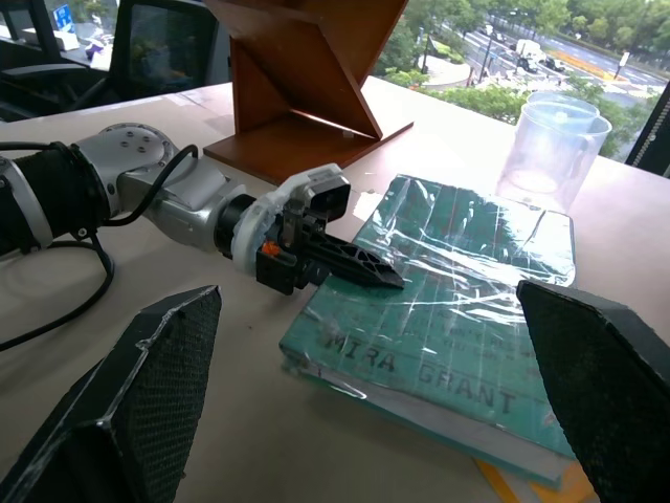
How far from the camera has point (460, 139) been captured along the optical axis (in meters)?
0.632

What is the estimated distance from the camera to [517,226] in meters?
0.336

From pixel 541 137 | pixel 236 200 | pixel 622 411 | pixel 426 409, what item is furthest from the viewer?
pixel 541 137

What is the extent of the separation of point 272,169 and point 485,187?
272 millimetres

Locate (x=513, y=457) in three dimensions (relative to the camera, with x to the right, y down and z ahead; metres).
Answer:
(0.091, 0.102, 0.202)

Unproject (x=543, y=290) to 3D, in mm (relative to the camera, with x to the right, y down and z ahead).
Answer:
(47, 9, 90)

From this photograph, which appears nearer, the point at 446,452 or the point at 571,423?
the point at 571,423

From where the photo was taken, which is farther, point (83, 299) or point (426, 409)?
point (83, 299)

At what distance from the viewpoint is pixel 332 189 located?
0.997 feet

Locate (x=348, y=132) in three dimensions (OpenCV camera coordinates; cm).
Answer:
(2.7, -17.5, 60.8)

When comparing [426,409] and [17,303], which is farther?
[17,303]

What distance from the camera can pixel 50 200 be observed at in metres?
0.256

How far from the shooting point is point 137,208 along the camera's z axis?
282 millimetres

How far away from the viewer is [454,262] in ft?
0.954

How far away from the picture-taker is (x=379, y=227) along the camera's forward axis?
321 millimetres

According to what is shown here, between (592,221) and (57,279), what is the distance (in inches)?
22.23

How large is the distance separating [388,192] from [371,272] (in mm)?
122

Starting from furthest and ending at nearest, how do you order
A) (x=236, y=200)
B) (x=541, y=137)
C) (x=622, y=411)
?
(x=541, y=137) > (x=236, y=200) > (x=622, y=411)

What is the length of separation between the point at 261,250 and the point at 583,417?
0.215m

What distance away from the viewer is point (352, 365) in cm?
22.0

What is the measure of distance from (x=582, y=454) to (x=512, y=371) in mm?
154

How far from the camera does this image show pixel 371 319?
0.812 ft

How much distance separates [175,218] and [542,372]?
0.819 ft
